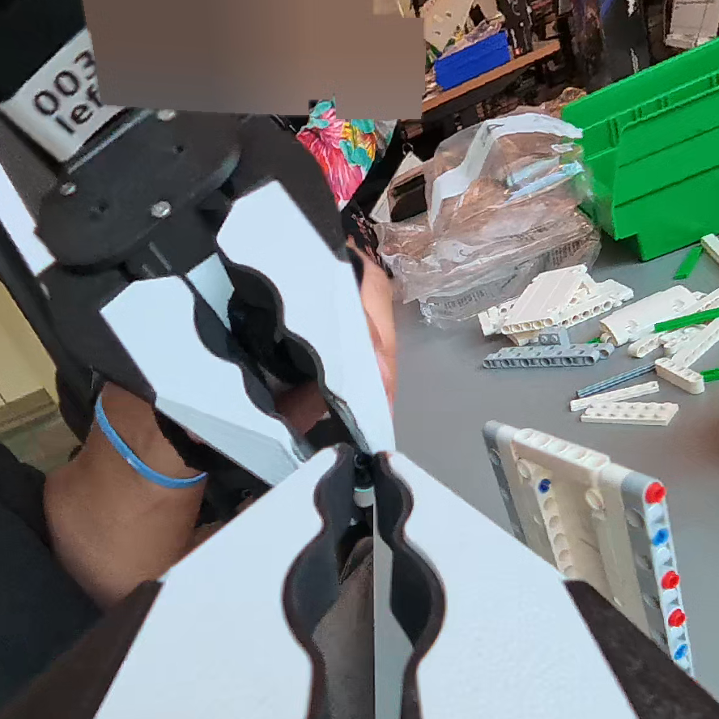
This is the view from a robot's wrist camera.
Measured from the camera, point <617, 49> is 1411 millimeters away.
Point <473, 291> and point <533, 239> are 64 millimeters apart.
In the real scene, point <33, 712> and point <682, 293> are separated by 454 millimeters, point to point.
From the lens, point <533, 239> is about 593 millimeters away.
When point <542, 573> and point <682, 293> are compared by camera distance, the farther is point <682, 293>.
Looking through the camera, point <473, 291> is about 602 millimeters away.
